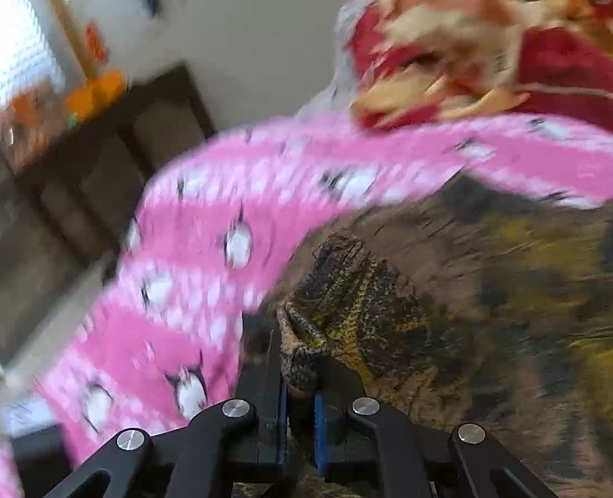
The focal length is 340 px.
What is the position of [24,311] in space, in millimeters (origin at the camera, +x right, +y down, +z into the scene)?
(-1758, 393, 1548)

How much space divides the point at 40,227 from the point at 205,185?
2006mm

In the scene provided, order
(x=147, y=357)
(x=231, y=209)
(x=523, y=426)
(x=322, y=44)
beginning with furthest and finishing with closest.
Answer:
(x=322, y=44)
(x=231, y=209)
(x=147, y=357)
(x=523, y=426)

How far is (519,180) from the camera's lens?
0.796 feet

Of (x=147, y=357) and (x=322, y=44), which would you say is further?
(x=322, y=44)

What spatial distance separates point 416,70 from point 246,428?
1.773ft

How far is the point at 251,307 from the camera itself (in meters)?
0.274

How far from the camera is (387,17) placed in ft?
1.713

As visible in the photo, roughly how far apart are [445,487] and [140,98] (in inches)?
65.13

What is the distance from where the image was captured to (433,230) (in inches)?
8.65

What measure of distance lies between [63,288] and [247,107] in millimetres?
1574

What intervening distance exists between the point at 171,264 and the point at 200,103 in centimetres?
148.7

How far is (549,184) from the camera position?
232mm

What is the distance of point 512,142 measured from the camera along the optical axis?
11.15 inches

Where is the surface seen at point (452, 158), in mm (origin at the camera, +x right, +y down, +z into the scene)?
(134, -82, 282)

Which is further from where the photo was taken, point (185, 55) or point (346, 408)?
point (185, 55)

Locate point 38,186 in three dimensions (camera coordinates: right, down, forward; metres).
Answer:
(-1.446, -0.345, 1.388)

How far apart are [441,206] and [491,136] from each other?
14.3 centimetres

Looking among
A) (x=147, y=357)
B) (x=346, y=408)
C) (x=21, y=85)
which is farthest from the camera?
(x=21, y=85)

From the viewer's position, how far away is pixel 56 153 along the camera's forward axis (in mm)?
1050

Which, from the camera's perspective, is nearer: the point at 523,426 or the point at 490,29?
the point at 523,426

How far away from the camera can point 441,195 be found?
0.765 feet

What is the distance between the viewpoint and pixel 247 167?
35.6cm
